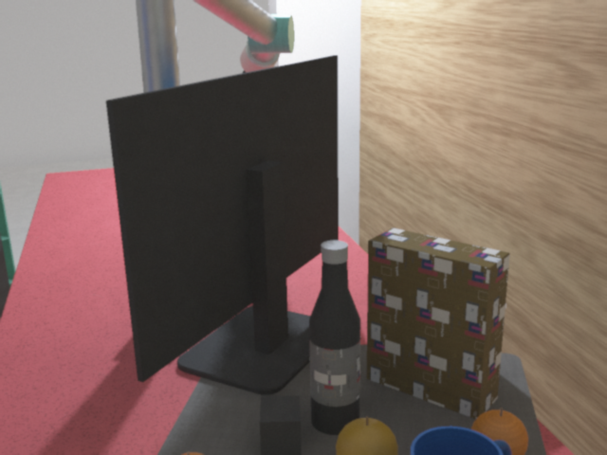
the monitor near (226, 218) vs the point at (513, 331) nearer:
monitor near (226, 218)
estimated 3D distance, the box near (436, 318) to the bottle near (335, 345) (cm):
14.1
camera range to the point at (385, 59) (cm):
200.5
